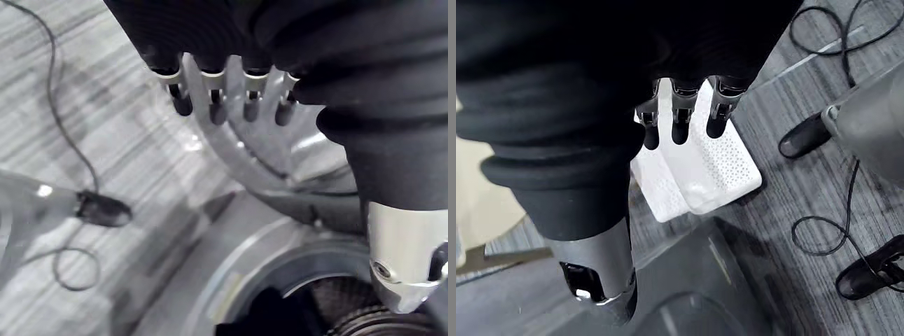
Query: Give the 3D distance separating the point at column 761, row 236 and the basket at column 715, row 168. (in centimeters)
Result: 22.6
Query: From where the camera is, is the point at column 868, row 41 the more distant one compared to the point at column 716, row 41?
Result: Yes
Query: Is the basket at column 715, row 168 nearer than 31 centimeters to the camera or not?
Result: No
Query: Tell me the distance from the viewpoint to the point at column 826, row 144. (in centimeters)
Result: 50.8
